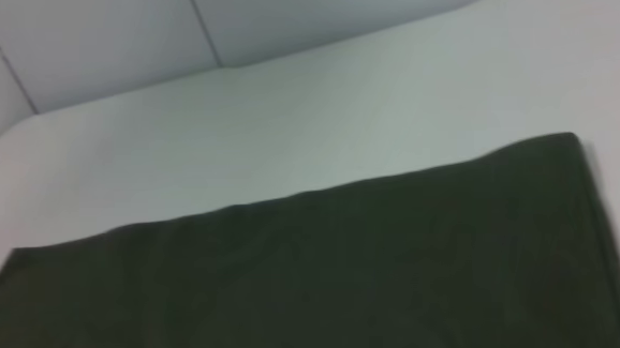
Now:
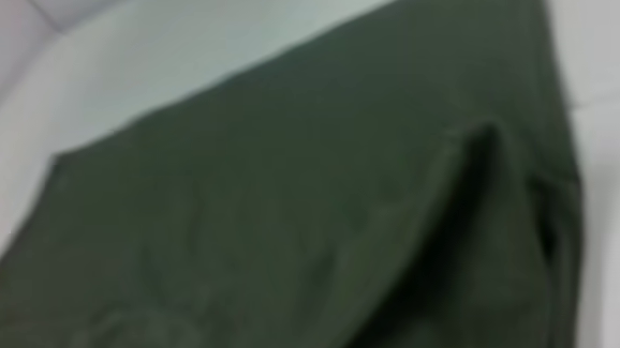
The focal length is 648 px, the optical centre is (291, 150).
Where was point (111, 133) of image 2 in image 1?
[83, 239]
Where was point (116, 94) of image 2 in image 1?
[95, 196]
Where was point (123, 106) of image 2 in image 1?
[103, 211]
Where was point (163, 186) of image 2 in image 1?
[142, 321]
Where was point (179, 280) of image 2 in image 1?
out of view
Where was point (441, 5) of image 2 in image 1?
[486, 189]
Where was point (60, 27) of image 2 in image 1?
[40, 108]
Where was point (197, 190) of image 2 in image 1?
[186, 336]
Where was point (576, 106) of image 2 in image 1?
out of view
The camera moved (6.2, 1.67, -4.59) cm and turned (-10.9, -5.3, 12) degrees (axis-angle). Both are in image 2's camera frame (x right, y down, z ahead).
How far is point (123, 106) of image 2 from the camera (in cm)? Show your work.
In image 1: (103, 211)
Lens distortion: small
With the camera's turn undone = (103, 211) rotated by (10.9, 5.3, -12) degrees = (170, 119)
Shift in x = 170 - 123 = 47 px
Pixels from centre = 170 - 291 = -121 px
Depth = (focal length * move right - pixels from centre * move ahead) / shift = (648 * 6.2 - (-121) * (-4.59)) / 47 = (4017.6 - 555.39) / 47 = 3462.21 / 47 = 73.7 cm
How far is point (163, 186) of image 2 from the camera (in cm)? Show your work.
In image 1: (142, 321)
Lens distortion: small
With the camera's turn undone = (142, 321) rotated by (10.9, 5.3, -12) degrees = (232, 213)
Shift in x = 232 - 163 = 69 px
Pixels from centre = 232 - 291 = -59 px
Depth = (focal length * move right - pixels from centre * move ahead) / shift = (648 * 6.2 - (-59) * (-4.59)) / 69 = (4017.6 - 270.81) / 69 = 3746.79 / 69 = 54.3 cm
